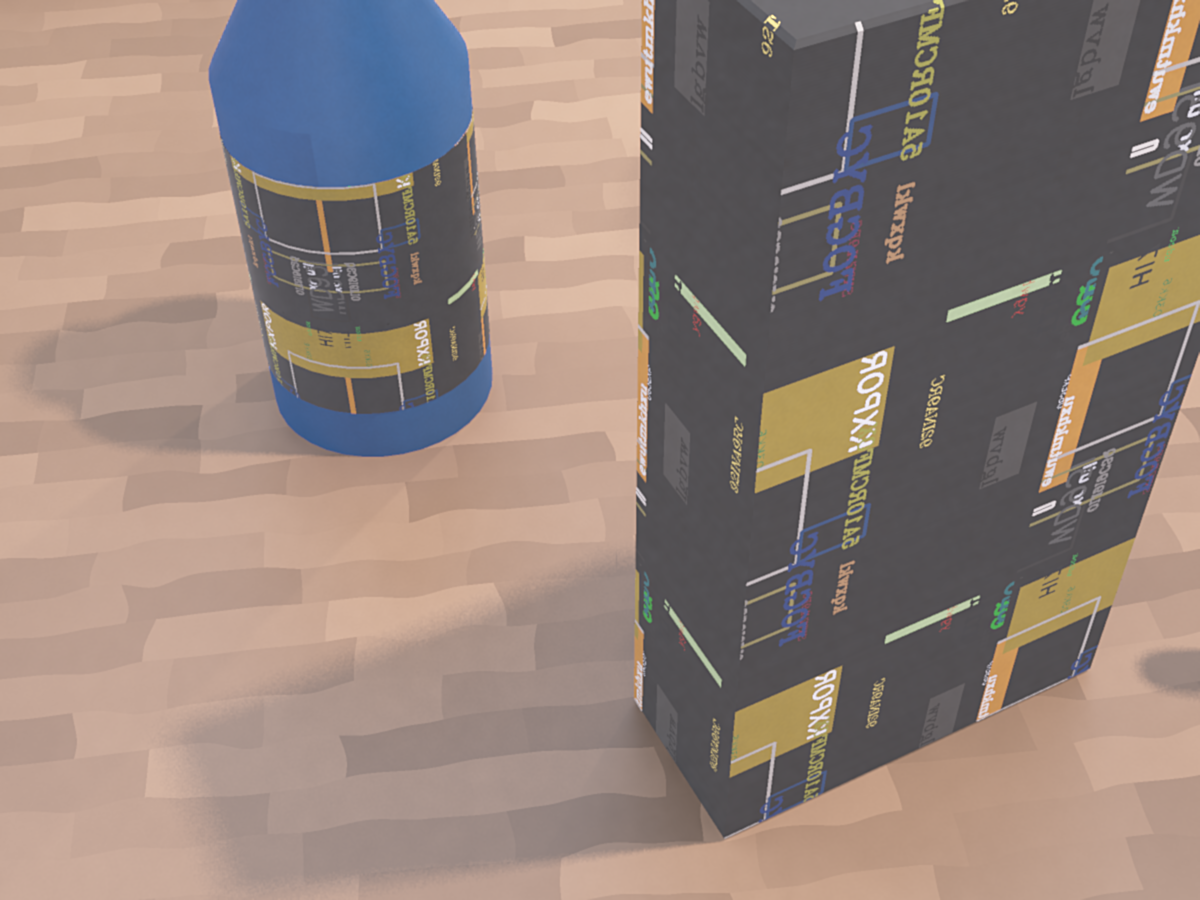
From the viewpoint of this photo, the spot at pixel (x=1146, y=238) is 248 millimeters away.
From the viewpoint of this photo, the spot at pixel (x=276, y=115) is 327 millimeters away.
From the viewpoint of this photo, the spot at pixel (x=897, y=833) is 315 millimeters away.
